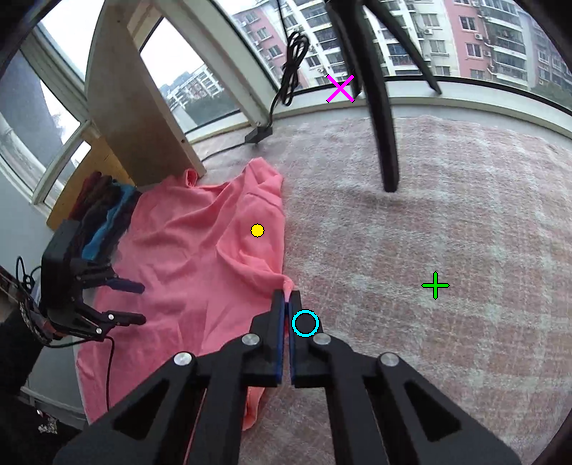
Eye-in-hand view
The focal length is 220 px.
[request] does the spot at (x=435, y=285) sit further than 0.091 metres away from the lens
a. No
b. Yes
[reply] b
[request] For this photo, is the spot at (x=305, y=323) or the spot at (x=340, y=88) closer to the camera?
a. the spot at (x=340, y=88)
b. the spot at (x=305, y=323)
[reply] b
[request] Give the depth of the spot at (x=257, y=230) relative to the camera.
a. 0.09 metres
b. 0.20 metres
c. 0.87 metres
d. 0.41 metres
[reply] b
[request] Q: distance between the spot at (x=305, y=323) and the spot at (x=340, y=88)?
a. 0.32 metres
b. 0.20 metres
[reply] a
